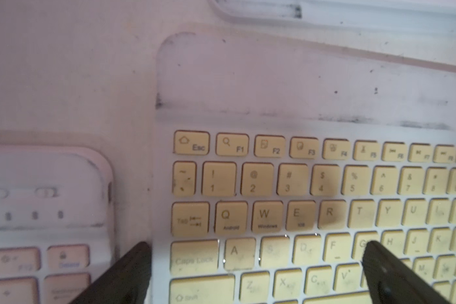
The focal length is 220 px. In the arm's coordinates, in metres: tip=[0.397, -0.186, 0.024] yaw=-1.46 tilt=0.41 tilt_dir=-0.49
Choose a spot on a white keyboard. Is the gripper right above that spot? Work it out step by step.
White keyboard: pixel (29, 245)
Where the gripper would land: (252, 242)
Error right in the picture ≈ -0.088 m
Error up in the picture ≈ 0.011 m
Picture right, in the arm's axes = (cos(yaw), sin(yaw)) = (cos(-1.46), sin(-1.46)) = (0.111, -0.994)
Picture up, in the arm's axes = (-sin(yaw), cos(yaw)) = (0.994, 0.111)
Move = error right · picture right + error up · picture up = -0.088 · (0.111, -0.994) + 0.011 · (0.994, 0.111) = (0.001, 0.089) m
New position = tip + move = (0.397, -0.186) + (0.001, 0.089) = (0.398, -0.097) m
Distance to move = √(0.001² + 0.089²) = 0.089 m
Lined up (within 0.02 m)? 0.089 ≥ 0.02, so no
